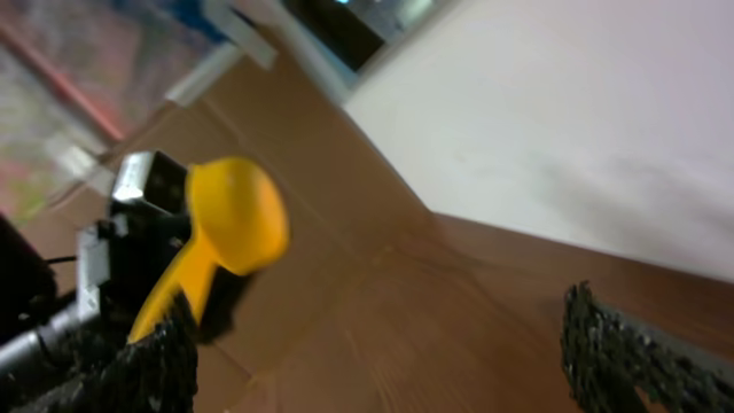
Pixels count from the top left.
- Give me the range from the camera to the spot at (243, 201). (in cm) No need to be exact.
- Roughly 19 cm from the viewpoint.
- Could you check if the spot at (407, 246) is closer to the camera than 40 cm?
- No.
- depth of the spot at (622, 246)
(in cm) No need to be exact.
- Roughly 44 cm.
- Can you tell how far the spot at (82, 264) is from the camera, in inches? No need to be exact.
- The depth is 8 in.
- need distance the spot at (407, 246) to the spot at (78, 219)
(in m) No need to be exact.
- About 0.73 m, straight-line.
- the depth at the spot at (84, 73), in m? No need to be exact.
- Maybe 0.77 m.
